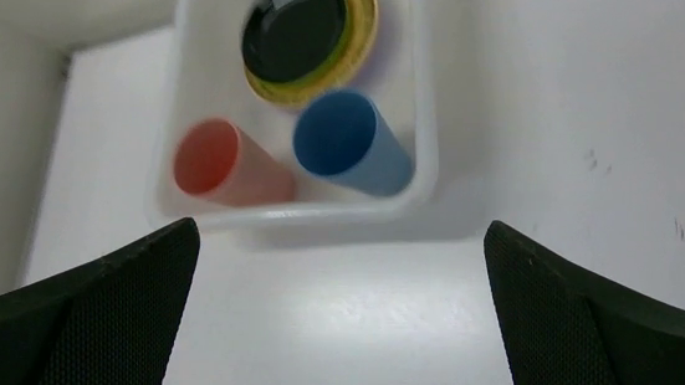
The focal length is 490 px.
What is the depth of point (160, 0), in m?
0.756
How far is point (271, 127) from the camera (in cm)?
62.6
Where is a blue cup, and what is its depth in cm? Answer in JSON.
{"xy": [346, 145], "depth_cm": 48.3}
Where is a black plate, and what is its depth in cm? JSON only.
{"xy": [294, 27], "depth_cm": 60.1}
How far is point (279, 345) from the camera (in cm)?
53.7
